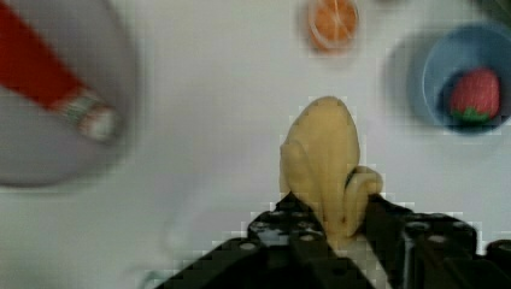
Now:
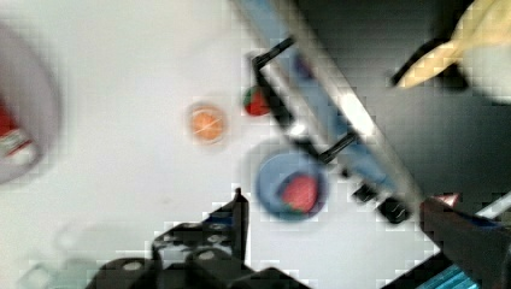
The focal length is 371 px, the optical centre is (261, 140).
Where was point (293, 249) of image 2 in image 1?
out of view
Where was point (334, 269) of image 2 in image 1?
out of view
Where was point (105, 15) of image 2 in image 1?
out of view
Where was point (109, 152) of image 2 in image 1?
out of view
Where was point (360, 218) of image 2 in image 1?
out of view
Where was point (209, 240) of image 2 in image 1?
on the gripper
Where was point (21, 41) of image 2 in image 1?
out of view
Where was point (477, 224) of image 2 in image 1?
on the gripper
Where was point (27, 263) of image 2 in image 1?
out of view
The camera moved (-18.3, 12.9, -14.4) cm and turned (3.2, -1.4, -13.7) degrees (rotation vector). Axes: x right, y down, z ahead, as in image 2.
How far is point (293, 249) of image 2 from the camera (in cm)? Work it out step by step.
In image 1: out of view, so can't triangulate
Estimated depth ~ 51.5 cm
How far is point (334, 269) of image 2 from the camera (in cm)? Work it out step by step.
In image 1: out of view, so can't triangulate
Estimated depth ~ 51.6 cm
